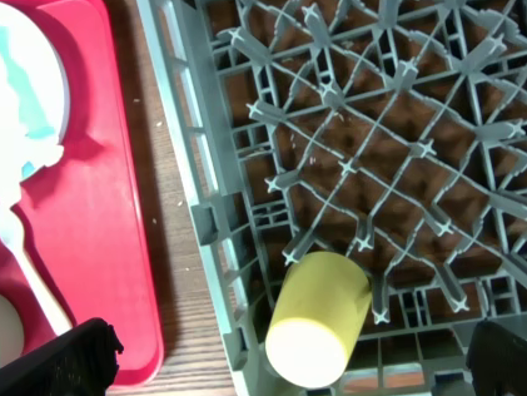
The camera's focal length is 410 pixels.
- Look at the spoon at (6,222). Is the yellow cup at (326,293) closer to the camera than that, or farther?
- closer
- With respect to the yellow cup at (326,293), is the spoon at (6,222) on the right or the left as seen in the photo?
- left
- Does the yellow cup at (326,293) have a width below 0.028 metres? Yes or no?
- no
